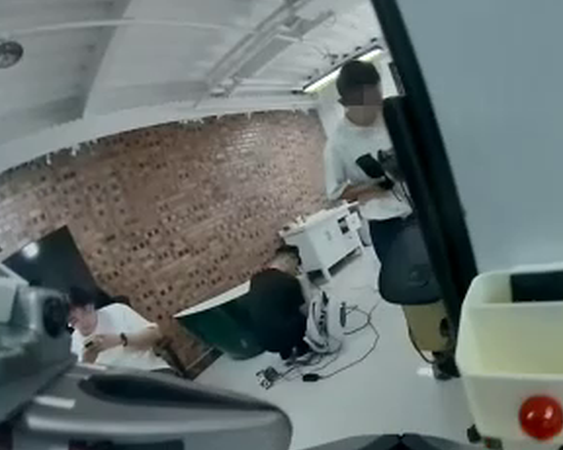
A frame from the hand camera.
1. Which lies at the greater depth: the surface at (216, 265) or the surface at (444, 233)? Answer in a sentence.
Of the pair the surface at (216, 265) and the surface at (444, 233), the one farther out is the surface at (216, 265).
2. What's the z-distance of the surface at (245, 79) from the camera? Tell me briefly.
The depth of the surface at (245, 79) is 3.64 meters.
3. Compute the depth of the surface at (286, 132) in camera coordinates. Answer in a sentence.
The distance between the lens and the surface at (286, 132) is 4.58 meters.
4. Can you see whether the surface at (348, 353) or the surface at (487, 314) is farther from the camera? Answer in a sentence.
Depth comparison of the surface at (348, 353) and the surface at (487, 314): the farther is the surface at (348, 353).
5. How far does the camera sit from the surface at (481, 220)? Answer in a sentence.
The distance from the camera to the surface at (481, 220) is 0.20 meters.
